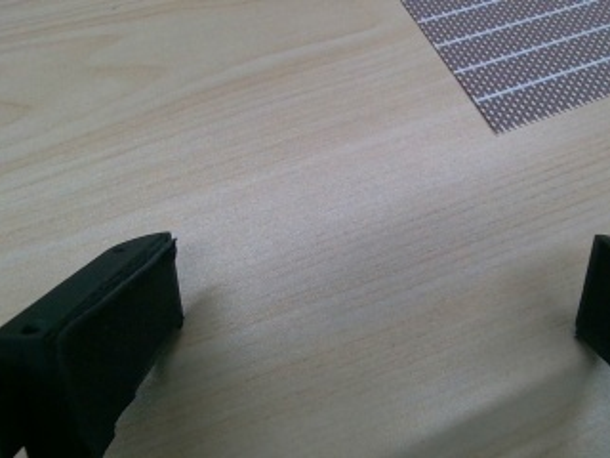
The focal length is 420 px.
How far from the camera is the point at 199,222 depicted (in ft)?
0.37

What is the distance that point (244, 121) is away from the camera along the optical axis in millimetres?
125

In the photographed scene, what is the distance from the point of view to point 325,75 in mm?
131

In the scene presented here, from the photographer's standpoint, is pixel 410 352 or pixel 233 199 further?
pixel 233 199

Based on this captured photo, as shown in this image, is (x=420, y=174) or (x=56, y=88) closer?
(x=420, y=174)

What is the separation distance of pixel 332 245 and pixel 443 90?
0.06 m

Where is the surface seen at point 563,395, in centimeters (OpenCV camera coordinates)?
(5.6, 3.6, 8.5)

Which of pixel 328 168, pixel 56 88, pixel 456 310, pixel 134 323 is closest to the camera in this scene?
pixel 134 323

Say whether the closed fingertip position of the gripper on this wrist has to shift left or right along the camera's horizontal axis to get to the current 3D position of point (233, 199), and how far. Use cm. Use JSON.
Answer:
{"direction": "left", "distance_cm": 3.9}

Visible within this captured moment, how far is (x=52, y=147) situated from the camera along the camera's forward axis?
12.7cm

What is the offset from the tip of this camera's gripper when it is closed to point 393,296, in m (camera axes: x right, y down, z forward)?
(0.002, 0.009, -0.014)

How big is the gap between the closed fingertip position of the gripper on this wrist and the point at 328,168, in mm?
28

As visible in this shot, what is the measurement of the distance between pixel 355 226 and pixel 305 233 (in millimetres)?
13

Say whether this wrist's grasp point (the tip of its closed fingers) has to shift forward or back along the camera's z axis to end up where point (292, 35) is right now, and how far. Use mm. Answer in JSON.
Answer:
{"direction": "forward", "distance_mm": 28}

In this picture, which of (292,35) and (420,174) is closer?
(420,174)

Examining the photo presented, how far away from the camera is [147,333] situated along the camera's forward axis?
0.08 metres

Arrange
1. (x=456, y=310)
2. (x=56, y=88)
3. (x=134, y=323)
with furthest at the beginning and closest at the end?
(x=56, y=88), (x=456, y=310), (x=134, y=323)

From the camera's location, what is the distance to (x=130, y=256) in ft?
0.26

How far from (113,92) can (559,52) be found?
0.471 ft

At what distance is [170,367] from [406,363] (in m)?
0.05

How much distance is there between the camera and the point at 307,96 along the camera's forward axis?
0.13m

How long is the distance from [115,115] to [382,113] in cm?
8.1

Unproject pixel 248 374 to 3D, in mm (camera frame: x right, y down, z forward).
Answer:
(-12, 33, 94)

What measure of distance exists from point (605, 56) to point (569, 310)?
0.293 ft

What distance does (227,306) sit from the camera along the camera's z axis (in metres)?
0.10

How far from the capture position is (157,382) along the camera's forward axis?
3.73 inches

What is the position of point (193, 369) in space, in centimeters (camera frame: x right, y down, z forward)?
(-2.5, 3.2, 9.5)
